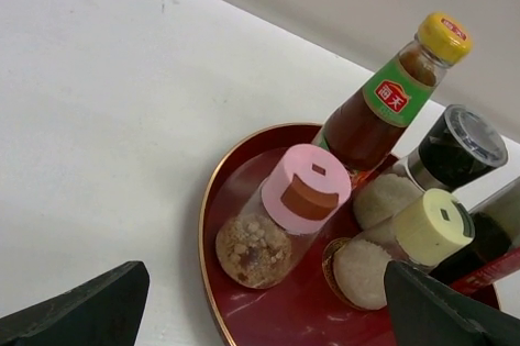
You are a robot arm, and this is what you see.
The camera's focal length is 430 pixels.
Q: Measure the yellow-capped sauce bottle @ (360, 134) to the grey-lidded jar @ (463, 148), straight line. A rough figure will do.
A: approx. 80 mm
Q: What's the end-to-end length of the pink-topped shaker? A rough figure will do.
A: approx. 112 mm
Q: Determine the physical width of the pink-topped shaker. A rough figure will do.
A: approx. 49 mm
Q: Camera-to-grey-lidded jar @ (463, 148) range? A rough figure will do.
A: approx. 312 mm
